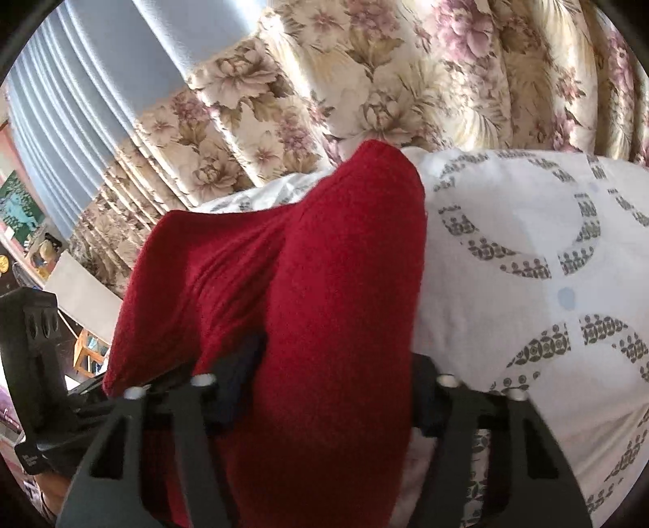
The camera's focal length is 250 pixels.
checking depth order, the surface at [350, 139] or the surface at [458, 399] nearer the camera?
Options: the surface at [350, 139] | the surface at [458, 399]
the surface at [458, 399]
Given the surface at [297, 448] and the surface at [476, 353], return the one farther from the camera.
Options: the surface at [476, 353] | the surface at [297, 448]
the surface at [476, 353]
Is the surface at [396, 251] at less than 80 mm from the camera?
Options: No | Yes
No
